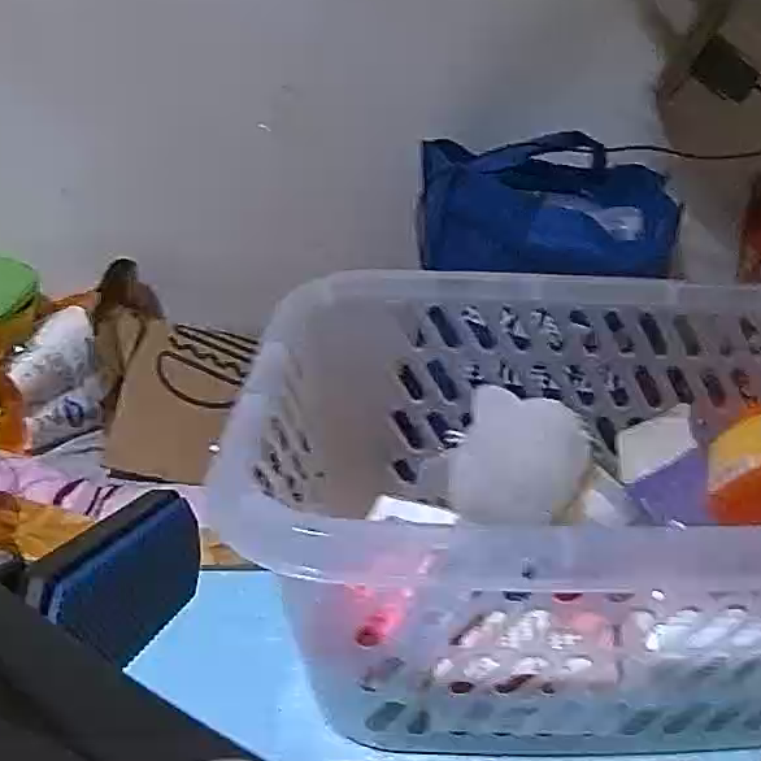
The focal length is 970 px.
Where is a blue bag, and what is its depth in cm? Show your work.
Location: (551, 216)
Edge pixels: (419, 198), (680, 207)
Size in pixels = sqrt((680 - 419)^2 + (207 - 198)^2) = 261 px
True size: about 26.7 cm
Distance from the camera = focal length * true size / size in pixels = 970 * 26.7 / 261 = 99.2 cm
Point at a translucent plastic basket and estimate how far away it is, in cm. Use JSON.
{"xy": [577, 287], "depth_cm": 43.4}
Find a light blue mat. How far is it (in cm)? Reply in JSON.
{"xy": [239, 644], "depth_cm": 38.1}
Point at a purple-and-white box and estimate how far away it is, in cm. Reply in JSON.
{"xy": [661, 462], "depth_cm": 41.9}
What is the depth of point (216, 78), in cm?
97.2
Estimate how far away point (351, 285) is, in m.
0.423
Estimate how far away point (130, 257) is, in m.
1.040
